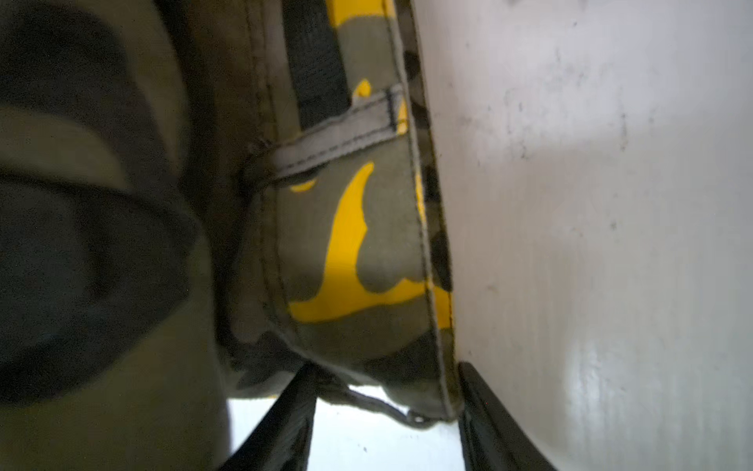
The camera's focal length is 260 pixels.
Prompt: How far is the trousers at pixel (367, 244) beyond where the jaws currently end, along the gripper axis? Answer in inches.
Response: 0.3

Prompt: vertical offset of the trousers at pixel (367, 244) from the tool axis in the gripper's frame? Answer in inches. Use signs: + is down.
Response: -1.9

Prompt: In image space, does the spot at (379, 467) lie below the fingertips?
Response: yes

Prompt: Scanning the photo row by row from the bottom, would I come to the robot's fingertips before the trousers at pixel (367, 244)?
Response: yes

